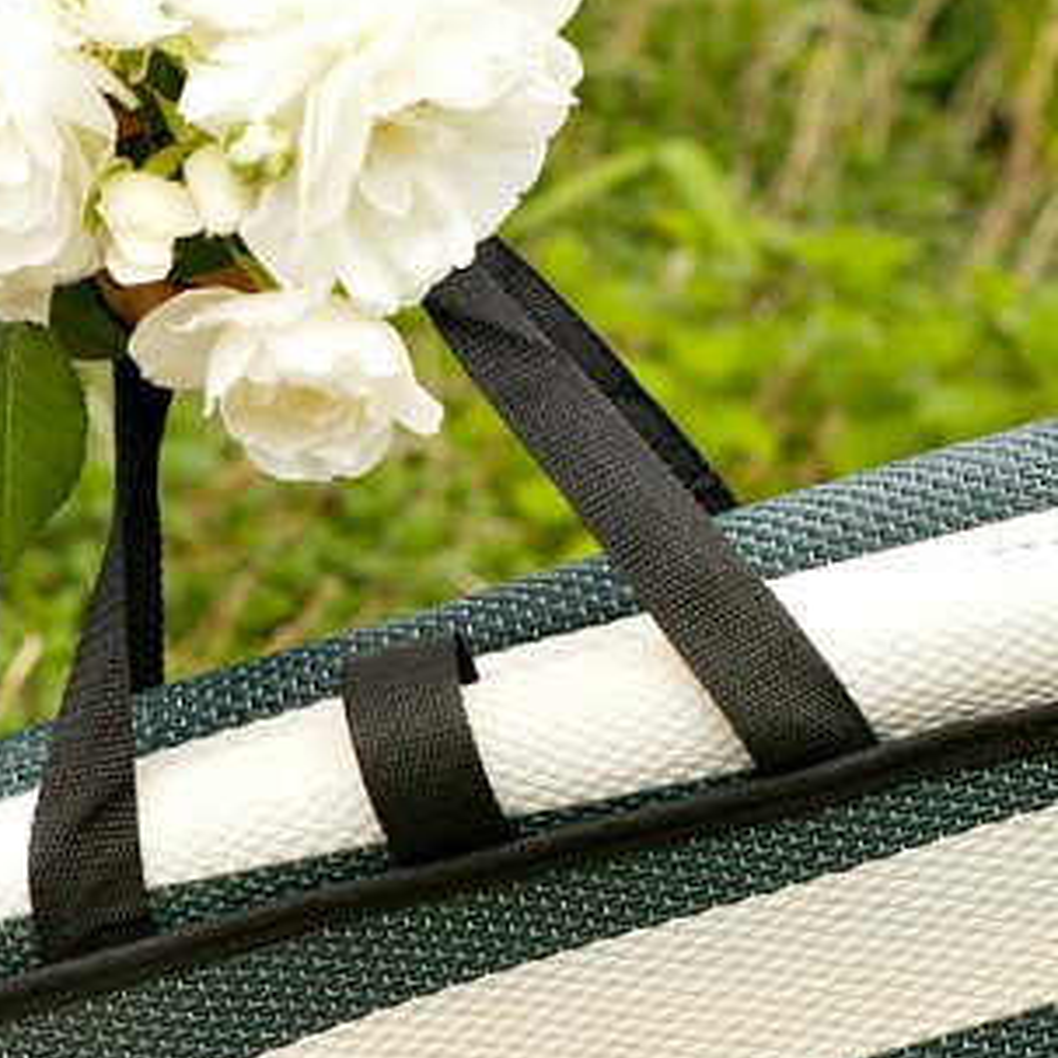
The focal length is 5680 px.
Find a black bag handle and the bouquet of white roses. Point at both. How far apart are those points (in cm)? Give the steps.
Black bag handle: pixel (403, 748), depth ≈ 139.4 cm
Bouquet of white roses: pixel (120, 116), depth ≈ 136.4 cm
Offset in the image plane ≈ 16.5 cm
Depth offset = 139.4 - 136.4 = 3.0 cm
Straight-line distance = √(offset in the image plane² + depth offset²) = √(16.5² + 3.0²) = 16.8 cm
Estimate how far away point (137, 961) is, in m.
1.422
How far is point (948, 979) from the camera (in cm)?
143.7
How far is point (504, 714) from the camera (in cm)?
140.4
